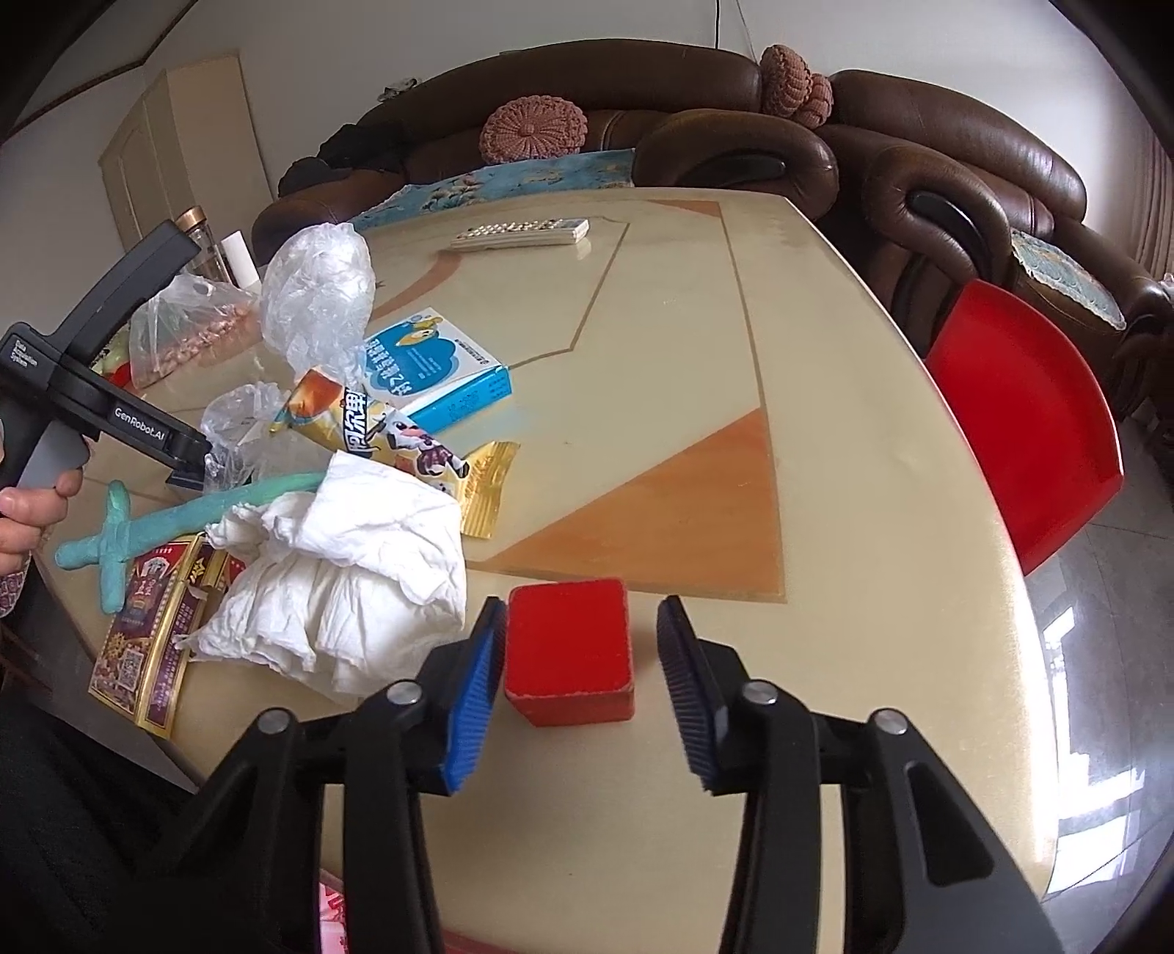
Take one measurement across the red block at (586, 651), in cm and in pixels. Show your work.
True size ≈ 2.9 cm
Edge pixels: (505, 659), (632, 648)
Apparent size = √((632 − 505)² + (659 − 648)²) = 127 px
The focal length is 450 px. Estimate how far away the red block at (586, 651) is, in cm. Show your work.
Distance = focal length × true size ÷ apparent size = 450 × 2.9 ÷ 127 = 10.3 cm
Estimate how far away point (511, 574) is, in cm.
15.0
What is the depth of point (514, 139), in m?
1.13
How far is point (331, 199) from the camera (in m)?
1.10
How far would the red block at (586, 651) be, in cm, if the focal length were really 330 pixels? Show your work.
Distance = focal length × true size ÷ apparent size = 330 × 2.9 ÷ 127 = 7.5 cm
